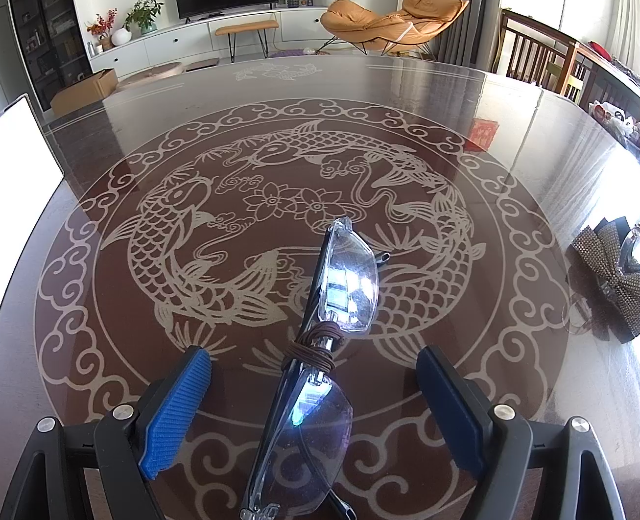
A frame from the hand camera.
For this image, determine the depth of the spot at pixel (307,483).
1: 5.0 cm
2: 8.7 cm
2
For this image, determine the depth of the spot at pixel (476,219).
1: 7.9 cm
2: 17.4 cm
2
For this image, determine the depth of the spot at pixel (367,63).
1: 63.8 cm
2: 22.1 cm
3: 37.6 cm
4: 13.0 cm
3
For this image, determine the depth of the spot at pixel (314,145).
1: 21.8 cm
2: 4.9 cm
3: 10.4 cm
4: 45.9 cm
1
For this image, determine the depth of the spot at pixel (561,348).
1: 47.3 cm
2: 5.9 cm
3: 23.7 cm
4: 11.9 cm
4
